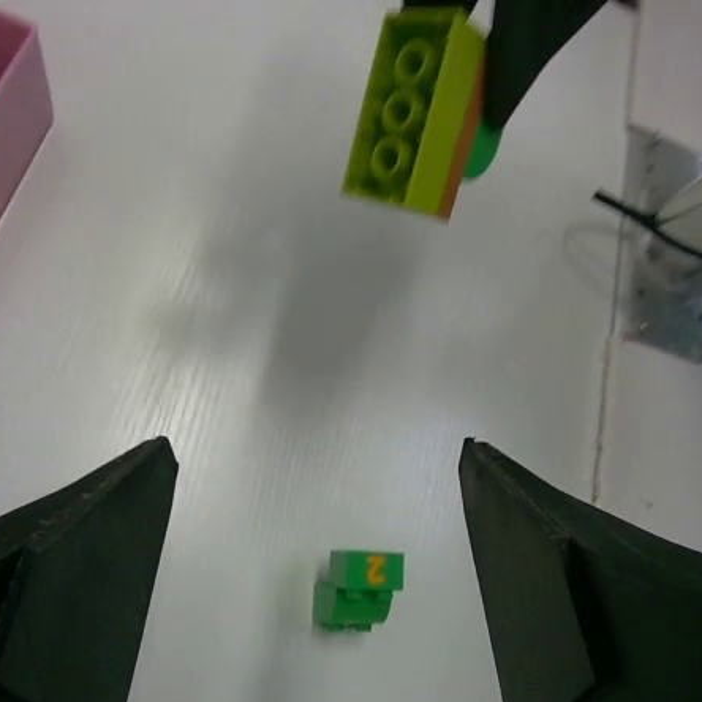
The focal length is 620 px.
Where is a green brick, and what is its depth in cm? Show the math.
Position in the image: (429, 54)
Opposite edges: (365, 92), (466, 118)
Span in pixels = sqrt((466 - 365)^2 + (118 - 92)^2) = 104 px
Actual span: about 3.7 cm
Depth = focal length * actual span / span in pixels = 620 * 3.7 / 104 = 22.1 cm
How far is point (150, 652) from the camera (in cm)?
33.0
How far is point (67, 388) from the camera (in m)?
0.35
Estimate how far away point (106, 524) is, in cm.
11.0
